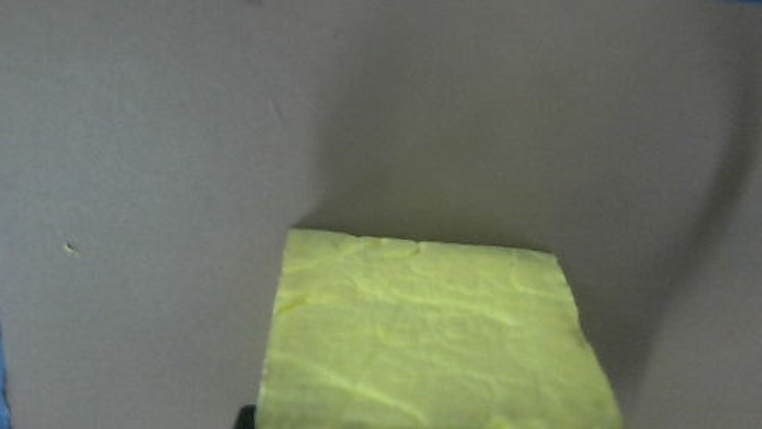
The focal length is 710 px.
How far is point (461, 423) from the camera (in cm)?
10.9
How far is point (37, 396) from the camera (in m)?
0.185
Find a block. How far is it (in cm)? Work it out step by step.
Position in the image: (435, 396)
Edge pixels: (262, 383), (612, 389)
Size in pixels = √((612 − 262)² + (389 − 383)²) = 350 px
Physical size ≈ 5.9 cm
Depth = focal length × physical size ÷ size in pixels = 710 × 5.9 ÷ 350 = 12.0 cm
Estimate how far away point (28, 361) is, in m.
0.180
